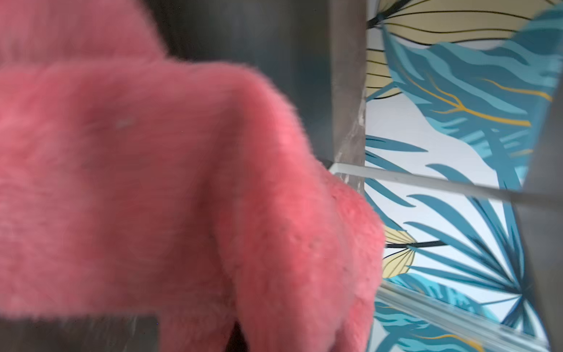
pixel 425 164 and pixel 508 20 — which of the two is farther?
pixel 425 164

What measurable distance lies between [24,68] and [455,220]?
559mm

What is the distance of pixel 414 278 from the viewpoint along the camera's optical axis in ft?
1.881

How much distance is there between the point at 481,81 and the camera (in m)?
0.338

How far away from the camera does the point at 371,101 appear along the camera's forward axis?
421mm

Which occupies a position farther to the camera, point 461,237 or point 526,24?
point 461,237

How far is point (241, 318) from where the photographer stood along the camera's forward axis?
0.224 ft

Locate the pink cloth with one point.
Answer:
[118, 171]

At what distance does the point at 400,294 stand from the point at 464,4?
21.50 inches

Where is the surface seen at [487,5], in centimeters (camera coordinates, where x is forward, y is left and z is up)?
(29.6, -25.2, 19.4)

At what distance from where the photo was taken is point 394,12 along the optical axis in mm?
342

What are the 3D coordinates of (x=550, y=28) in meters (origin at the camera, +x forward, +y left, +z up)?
(0.283, -0.310, 0.159)

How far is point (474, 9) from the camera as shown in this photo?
303mm

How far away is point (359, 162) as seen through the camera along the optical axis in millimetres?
423

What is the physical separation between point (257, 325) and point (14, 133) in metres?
0.071

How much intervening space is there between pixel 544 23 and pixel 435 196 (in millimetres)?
262

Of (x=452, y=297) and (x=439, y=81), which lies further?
(x=452, y=297)

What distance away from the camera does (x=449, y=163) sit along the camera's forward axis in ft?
1.354
